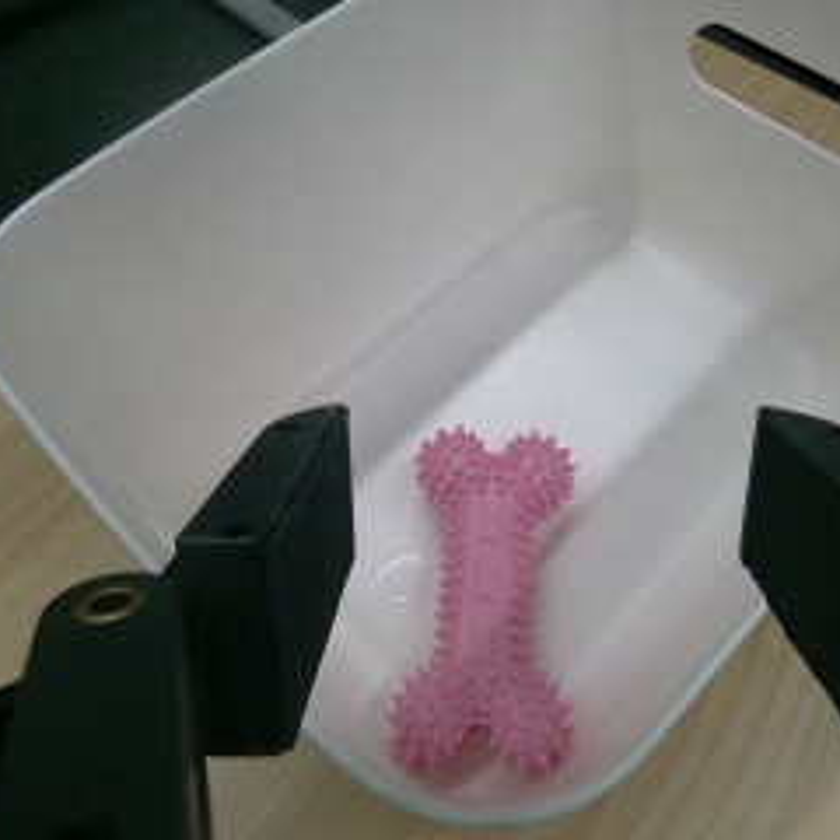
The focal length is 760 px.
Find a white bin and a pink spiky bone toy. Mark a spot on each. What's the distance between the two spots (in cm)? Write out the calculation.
White bin: at (85, 225), depth ≈ 19.0 cm
Pink spiky bone toy: at (488, 593), depth ≈ 25.2 cm
Offset in the image plane ≈ 14.7 cm
Depth offset = 25.2 − 19.0 = 6.2 cm
Distance = √(offset in the image plane² + depth offset²) = √(14.7² + 6.2²) = 16.0 cm
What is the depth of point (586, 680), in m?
0.262
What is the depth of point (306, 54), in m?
0.214
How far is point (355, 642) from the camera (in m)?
0.271
